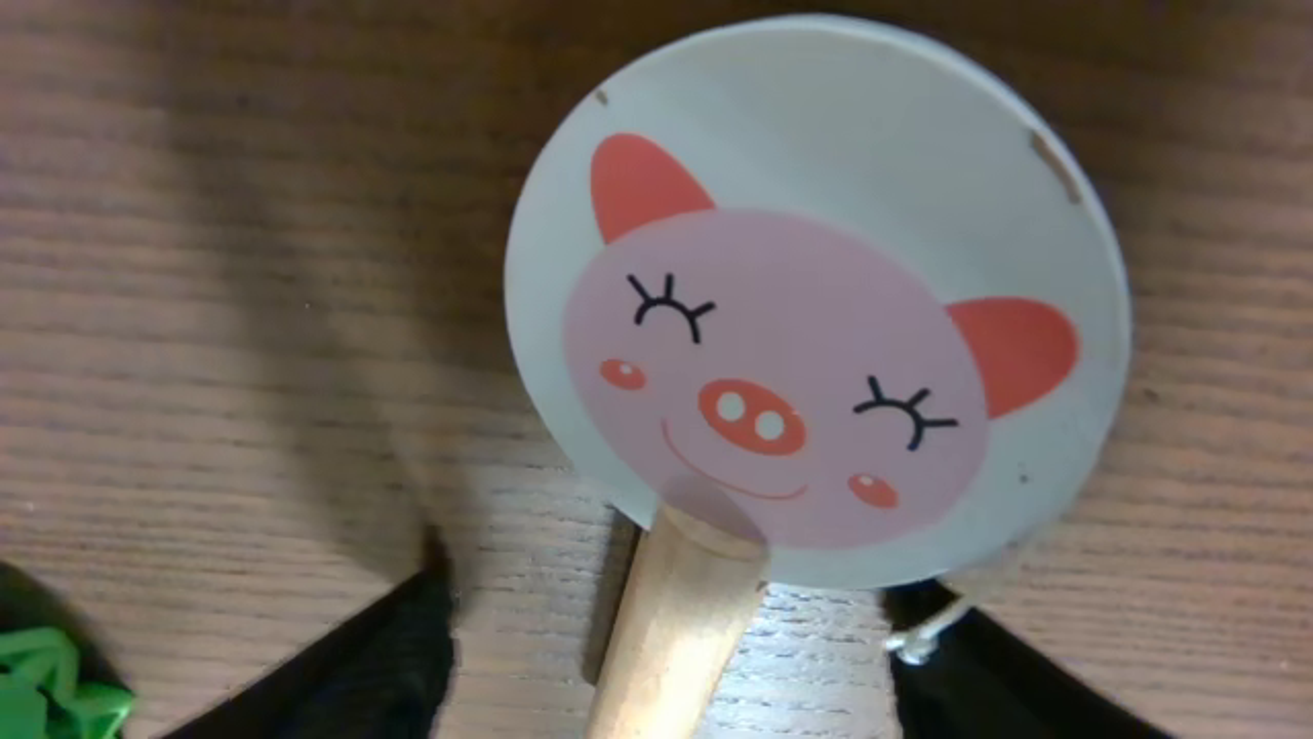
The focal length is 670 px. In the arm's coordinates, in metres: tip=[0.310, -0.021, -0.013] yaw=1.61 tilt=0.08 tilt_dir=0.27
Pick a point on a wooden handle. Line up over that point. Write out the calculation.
Wooden handle: pixel (667, 637)
Spot straight below the gripper: (655, 606)
Offset right in the picture ≈ 0.001 m
Offset up in the picture ≈ 0.016 m, after correcting for the viewing angle (in raw pixels, the point is below the landing spot)
Picture right, in the arm's axes = (cos(yaw), sin(yaw)) = (cos(1.61), sin(1.61)) = (-0.039, 0.999)
Picture up, in the arm's axes = (-sin(yaw), cos(yaw)) = (-0.999, -0.039)
Move = offset right × picture right + offset up × picture up = 0.001 × (-0.039, 0.999) + 0.016 × (-0.999, -0.039) = (-0.016, 0.000) m
New position = tip + move = (0.310, -0.021) + (-0.016, 0.000) = (0.294, -0.021) m
Length of the move = √((-0.016)² + 0.000²) = 0.016 m
Lined up before moving (within 0.02 m)? 0.016 < 0.02, so yes
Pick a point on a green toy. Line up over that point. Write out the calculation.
Green toy: pixel (46, 688)
Spot straight below the gripper: (655, 606)
Offset right in the picture ≈ -0.090 m
Offset up in the picture ≈ -0.012 m
Picture right, in the arm's axes = (cos(yaw), sin(yaw)) = (cos(1.61), sin(1.61)) = (-0.039, 0.999)
Picture up, in the arm's axes = (-sin(yaw), cos(yaw)) = (-0.999, -0.039)
Move = offset right × picture right + offset up × picture up = -0.090 × (-0.039, 0.999) + (-0.012) × (-0.999, -0.039) = (0.015, -0.089) m
New position = tip + move = (0.310, -0.021) + (0.015, -0.089) = (0.325, -0.110) m
Length of the move = √(0.015² + (-0.089)²) = 0.090 m
Lined up before moving (within 0.02 m)? 0.090 ≥ 0.02, so no
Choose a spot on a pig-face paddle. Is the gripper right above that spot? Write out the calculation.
Pig-face paddle: pixel (821, 308)
Spot straight below the gripper: (655, 606)
Offset right in the picture ≈ 0.012 m
Offset up in the picture ≈ 0.056 m
Picture right, in the arm's axes = (cos(yaw), sin(yaw)) = (cos(1.61), sin(1.61)) = (-0.039, 0.999)
Picture up, in the arm's axes = (-sin(yaw), cos(yaw)) = (-0.999, -0.039)
Move = offset right × picture right + offset up × picture up = 0.012 × (-0.039, 0.999) + 0.056 × (-0.999, -0.039) = (-0.056, 0.010) m
New position = tip + move = (0.310, -0.021) + (-0.056, 0.010) = (0.254, -0.011) m
Length of the move = √((-0.056)² + 0.010²) = 0.057 m
Lined up (within 0.02 m)? 0.057 ≥ 0.02, so no
